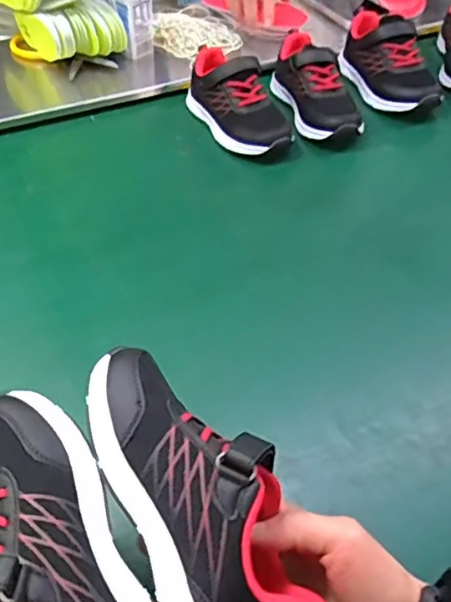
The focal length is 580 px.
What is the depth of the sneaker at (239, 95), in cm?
74.8
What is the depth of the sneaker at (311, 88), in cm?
75.8
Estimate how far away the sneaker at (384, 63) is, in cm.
78.6
